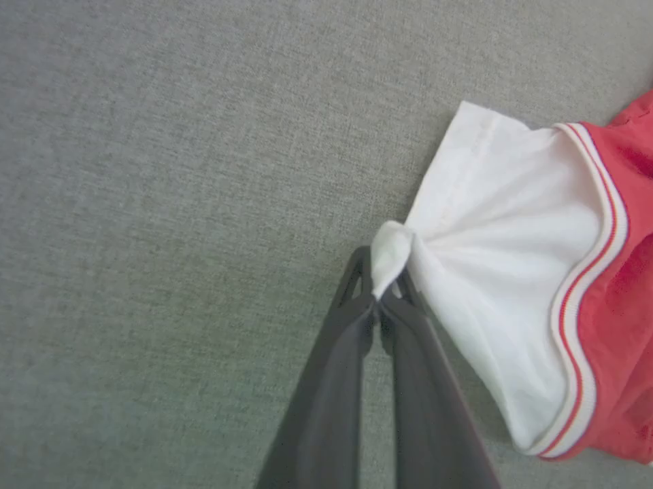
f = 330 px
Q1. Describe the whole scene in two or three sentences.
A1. A dark gripper reaches in from the bottom of the view and holds a pinched fold of white fabric. The fabric joins a red section at the right, with white and red trim along the seam. The rest of the view is a plain grey, finely textured surface.

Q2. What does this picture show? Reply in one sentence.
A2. A dark two-fingered gripper is pinching the white part of a red and white piece of fabric over a plain grey surface.

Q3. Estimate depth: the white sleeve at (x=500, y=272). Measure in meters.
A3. 0.134

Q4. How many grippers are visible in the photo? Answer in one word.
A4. One

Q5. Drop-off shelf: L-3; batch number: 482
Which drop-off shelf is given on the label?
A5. Shelf L-3

